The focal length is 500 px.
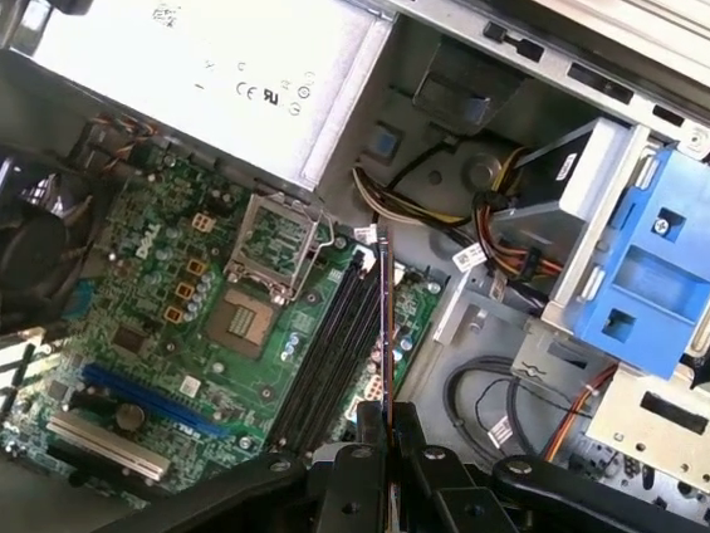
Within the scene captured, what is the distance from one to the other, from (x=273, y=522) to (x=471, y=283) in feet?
0.893

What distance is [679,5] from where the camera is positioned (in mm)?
182

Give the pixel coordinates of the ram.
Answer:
(386, 314)

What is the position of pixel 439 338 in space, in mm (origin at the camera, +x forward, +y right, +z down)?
(354, 60, 51)

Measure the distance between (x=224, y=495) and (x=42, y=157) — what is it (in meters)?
0.213

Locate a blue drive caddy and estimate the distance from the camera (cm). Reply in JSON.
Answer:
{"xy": [647, 264], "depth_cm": 19.8}

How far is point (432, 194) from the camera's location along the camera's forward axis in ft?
1.159

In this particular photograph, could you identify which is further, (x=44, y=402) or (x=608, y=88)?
(x=44, y=402)

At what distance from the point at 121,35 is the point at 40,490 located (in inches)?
12.23

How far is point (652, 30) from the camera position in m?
0.183

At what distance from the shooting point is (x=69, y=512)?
0.333 m

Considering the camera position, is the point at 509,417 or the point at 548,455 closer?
the point at 548,455

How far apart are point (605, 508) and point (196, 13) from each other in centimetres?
21.5

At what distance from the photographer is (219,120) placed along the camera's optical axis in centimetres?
20.3

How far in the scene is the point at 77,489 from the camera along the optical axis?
355mm

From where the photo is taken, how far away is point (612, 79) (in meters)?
0.191

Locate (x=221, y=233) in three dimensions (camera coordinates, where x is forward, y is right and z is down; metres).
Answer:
(0.346, -0.093, -0.023)

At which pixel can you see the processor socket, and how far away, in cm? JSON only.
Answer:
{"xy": [251, 322], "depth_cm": 34.9}

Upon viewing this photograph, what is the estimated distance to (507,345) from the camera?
0.360 m

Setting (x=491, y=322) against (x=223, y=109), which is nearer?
(x=223, y=109)
